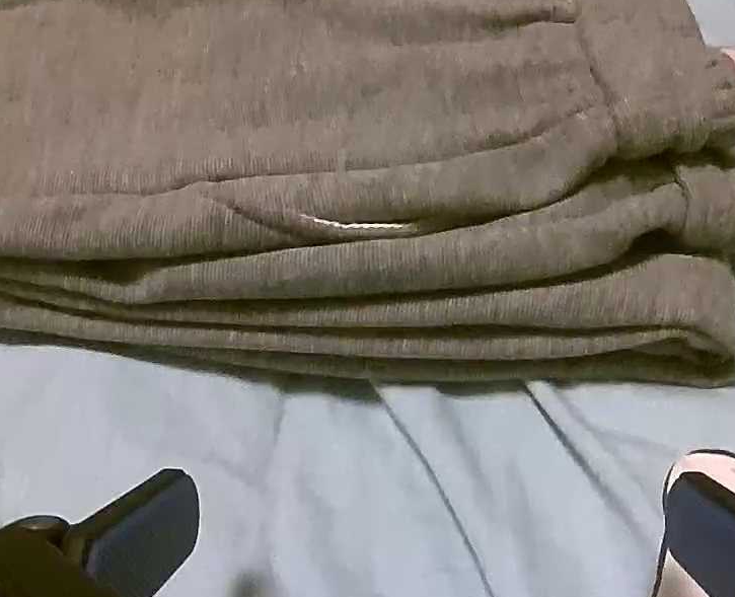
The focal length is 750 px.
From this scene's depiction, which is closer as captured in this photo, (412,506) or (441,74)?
(412,506)

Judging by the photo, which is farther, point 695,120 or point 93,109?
point 93,109

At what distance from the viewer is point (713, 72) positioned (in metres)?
0.221

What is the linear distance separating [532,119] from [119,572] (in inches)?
7.33

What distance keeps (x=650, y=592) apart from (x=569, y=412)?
2.50 inches

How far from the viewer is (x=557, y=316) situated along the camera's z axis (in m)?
0.216

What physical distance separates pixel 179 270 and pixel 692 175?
161 millimetres

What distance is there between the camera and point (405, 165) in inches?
8.86

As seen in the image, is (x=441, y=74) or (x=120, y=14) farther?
(x=120, y=14)

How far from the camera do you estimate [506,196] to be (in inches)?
8.70

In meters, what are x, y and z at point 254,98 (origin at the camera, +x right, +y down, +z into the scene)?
(-0.040, -0.070, 0.258)

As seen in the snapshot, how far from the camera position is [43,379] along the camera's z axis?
227mm

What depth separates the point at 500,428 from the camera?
0.734 feet

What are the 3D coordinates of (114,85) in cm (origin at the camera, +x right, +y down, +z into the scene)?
(-10.0, -8.3, 27.8)

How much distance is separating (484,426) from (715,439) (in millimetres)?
73

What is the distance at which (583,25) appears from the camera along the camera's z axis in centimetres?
26.5

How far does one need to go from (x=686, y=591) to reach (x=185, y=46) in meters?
0.265

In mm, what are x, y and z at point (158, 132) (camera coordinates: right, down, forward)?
(-74, -58, 254)

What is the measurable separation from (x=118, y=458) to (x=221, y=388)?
41mm

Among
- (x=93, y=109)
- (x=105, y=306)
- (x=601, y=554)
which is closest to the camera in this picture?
(x=601, y=554)

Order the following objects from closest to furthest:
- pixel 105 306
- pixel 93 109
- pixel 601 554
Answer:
pixel 601 554 < pixel 105 306 < pixel 93 109

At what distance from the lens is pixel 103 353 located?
0.235 m

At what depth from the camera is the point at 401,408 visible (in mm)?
229
